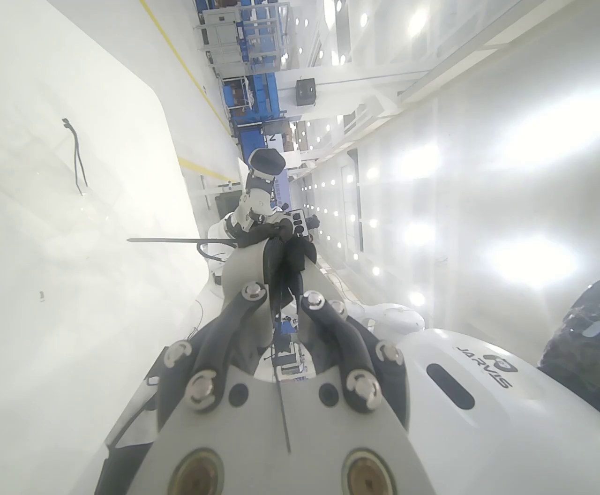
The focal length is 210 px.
Who's farther from the camera here, pixel column 458, row 310 or pixel column 468, row 214? -> pixel column 458, row 310
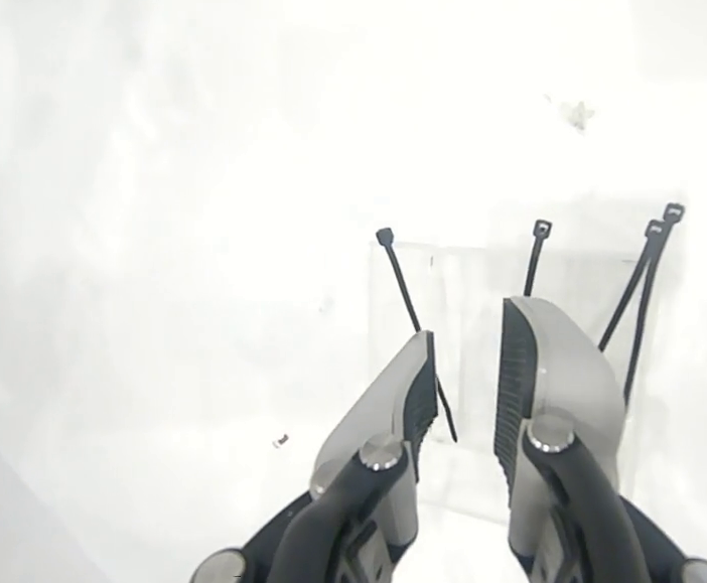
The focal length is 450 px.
Who's farther from the camera here, pixel column 201, row 550 or pixel column 255, row 214? -> pixel column 201, row 550
